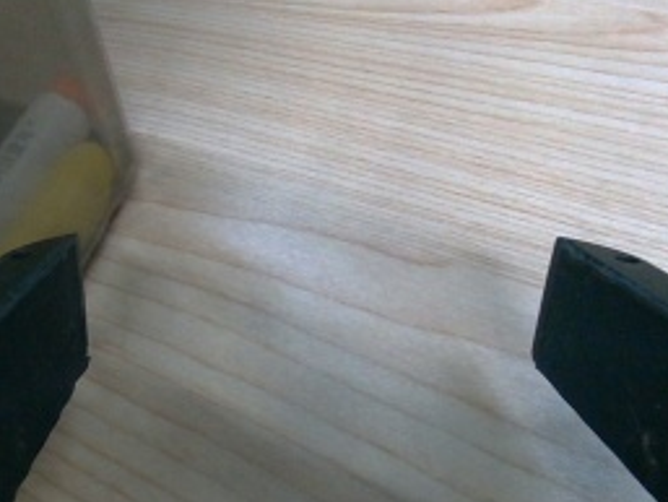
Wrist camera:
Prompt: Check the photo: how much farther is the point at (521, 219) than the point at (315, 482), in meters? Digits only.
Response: 0.029

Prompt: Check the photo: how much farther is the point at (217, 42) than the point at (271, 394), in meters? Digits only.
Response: 0.053

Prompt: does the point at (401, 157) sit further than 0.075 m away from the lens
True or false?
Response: True.

